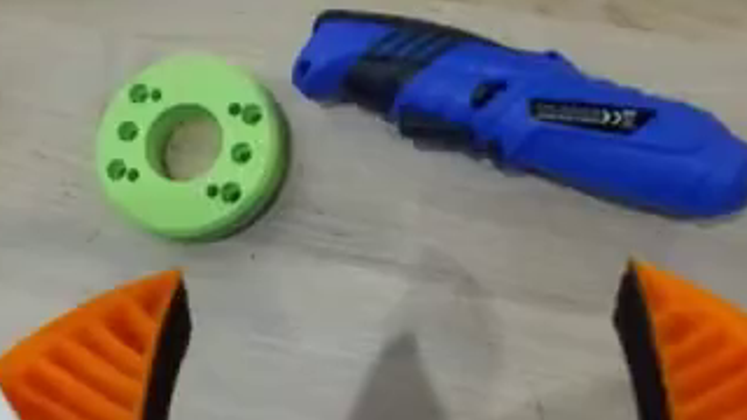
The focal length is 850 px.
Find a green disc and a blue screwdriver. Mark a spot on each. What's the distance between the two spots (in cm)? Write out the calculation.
Green disc: at (192, 85), depth ≈ 40.4 cm
Blue screwdriver: at (493, 99), depth ≈ 36.2 cm
Offset across the image ≈ 13.8 cm
Depth offset = 40.4 - 36.2 = 4.2 cm
Straight-line distance = √(offset across the image² + depth offset²) = √(13.8² + 4.2²) = 14.4 cm
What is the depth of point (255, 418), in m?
0.392
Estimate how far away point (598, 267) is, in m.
0.383
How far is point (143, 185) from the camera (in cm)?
39.8
